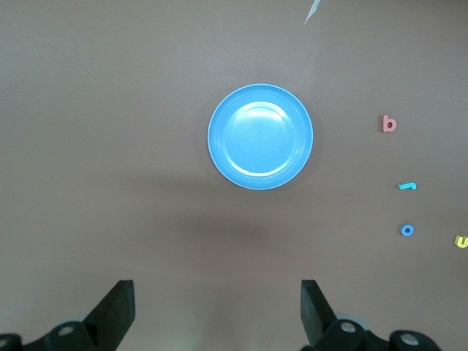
The width across the blue plate works out to 7.8 inches.
The distance between the lens and the blue plate is 21.5 inches.
